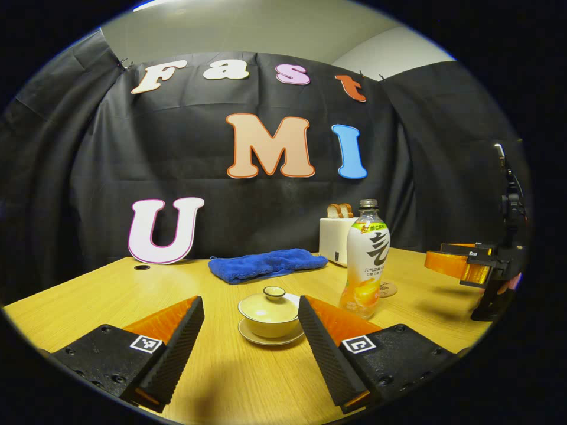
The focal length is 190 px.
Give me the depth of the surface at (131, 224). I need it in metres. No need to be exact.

0.52 metres

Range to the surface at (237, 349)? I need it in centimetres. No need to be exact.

16 centimetres

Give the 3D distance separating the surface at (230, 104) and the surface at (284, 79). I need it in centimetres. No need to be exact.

35 centimetres

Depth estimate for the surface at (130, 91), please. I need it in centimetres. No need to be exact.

50 centimetres

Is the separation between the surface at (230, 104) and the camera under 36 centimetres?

no

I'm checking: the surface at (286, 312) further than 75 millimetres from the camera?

yes

